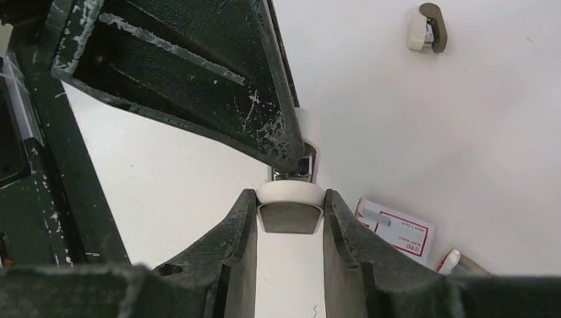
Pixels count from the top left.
> Does pixel column 378, row 214 sit beyond the 60 centimeters mark from the camera? Answer in JSON.
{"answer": false}
> What's the distance from my viewpoint to pixel column 487, row 99? Measure in cm. A rough figure will do. Answer in JSON.
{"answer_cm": 39}
> Between pixel column 28, row 57 and pixel column 62, row 33, which is further from where the shot was taken? Answer in JSON.
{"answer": "pixel column 28, row 57"}
